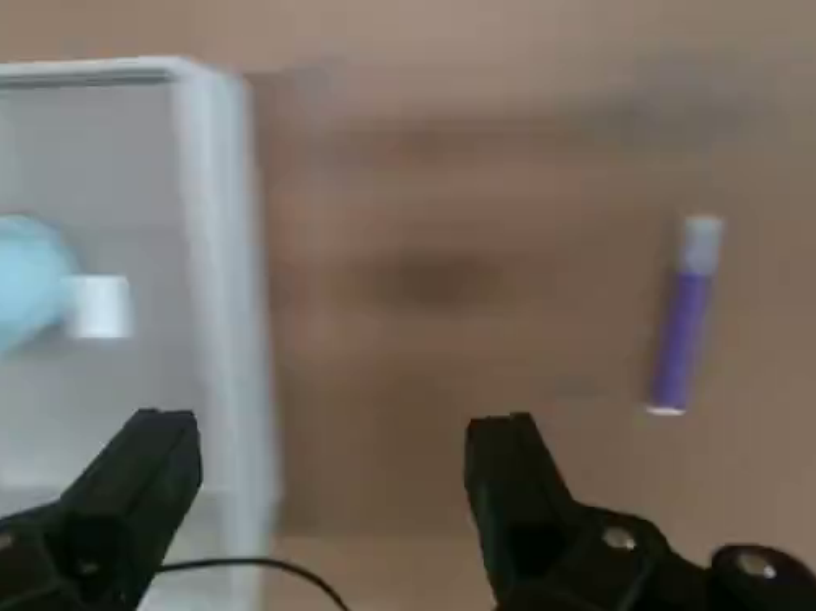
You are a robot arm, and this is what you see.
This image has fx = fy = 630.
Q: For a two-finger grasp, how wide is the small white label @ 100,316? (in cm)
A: About 4.1 centimeters, judging by the image.
